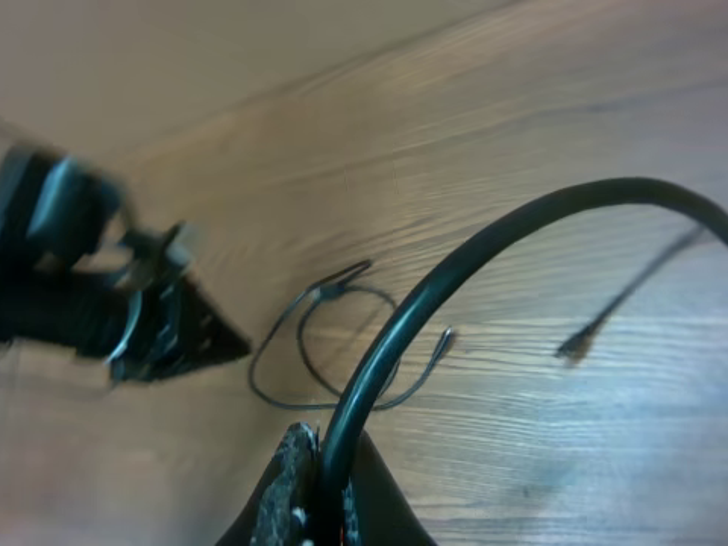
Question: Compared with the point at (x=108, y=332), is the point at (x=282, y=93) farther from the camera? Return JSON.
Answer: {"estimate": true}

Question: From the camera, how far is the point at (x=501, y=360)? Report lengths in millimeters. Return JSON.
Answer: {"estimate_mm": 468}

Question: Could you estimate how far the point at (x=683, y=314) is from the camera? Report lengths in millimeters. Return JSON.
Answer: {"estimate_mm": 406}

